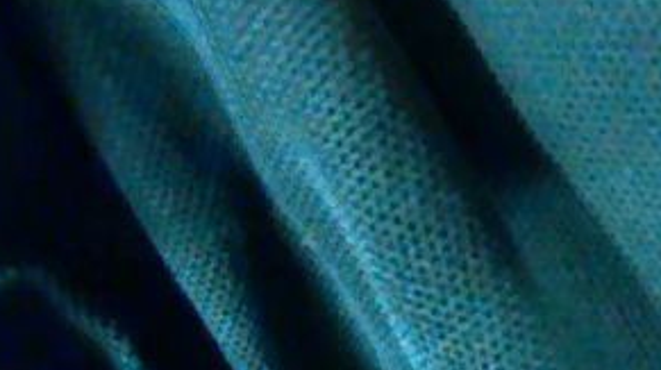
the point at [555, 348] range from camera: 0.08 meters
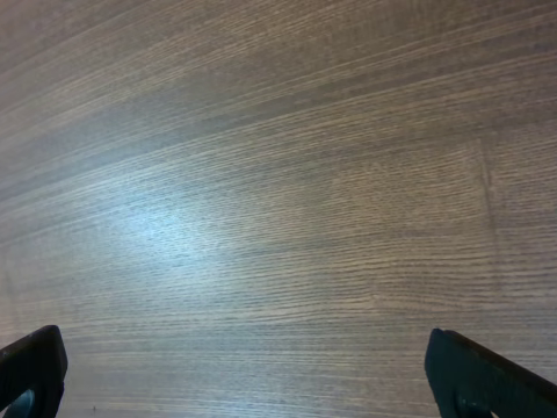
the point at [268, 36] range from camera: 0.28 meters
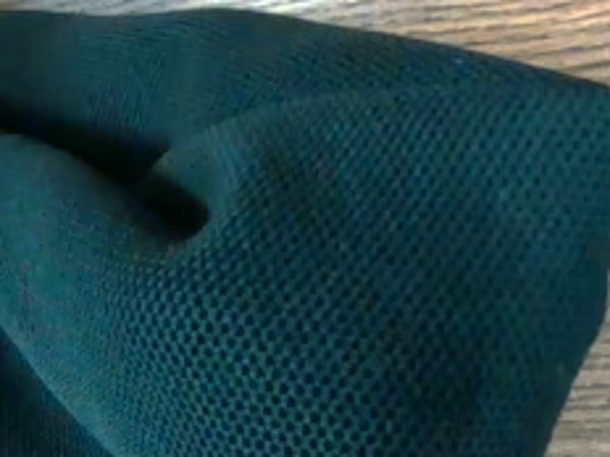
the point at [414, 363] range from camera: 0.08 meters
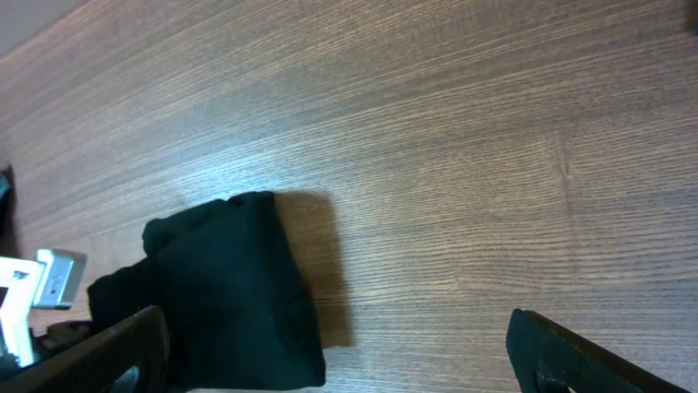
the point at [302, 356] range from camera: 0.25 meters
